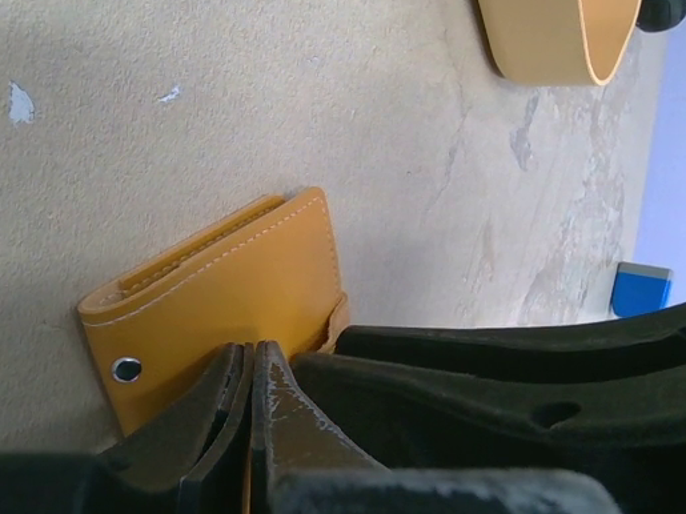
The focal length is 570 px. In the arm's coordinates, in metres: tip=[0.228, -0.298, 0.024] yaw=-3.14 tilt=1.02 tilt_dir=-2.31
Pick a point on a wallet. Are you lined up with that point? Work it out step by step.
Wallet: at (240, 285)
Where the gripper would land if it went straight down: (253, 353)
Error right in the image ≈ 0.002 m
Error up in the image ≈ 0.017 m
Image right, in the arm's axes = (cos(yaw), sin(yaw)) = (cos(-3.14), sin(-3.14)) = (-1.000, -0.002)
Image up, in the arm's axes = (-sin(yaw), cos(yaw)) = (0.002, -1.000)
Move = error right × image right + error up × image up = 0.002 × (-1.000, -0.002) + 0.017 × (0.002, -1.000) = (-0.002, -0.017) m
Target = tip + move = (0.228, -0.298) + (-0.002, -0.017) = (0.226, -0.315) m
Length of the move = √((-0.002)² + (-0.017)²) = 0.017 m
Lined up (within 0.02 m)? 0.017 < 0.02, so yes
